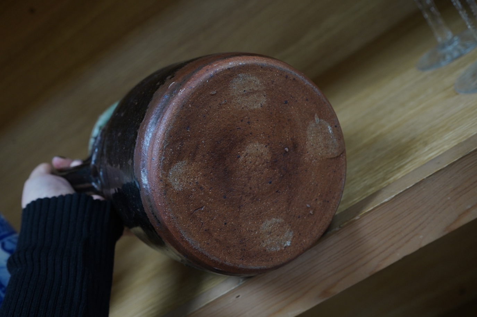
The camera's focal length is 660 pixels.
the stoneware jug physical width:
19.6 centimetres.
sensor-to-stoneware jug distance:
57.6 centimetres.
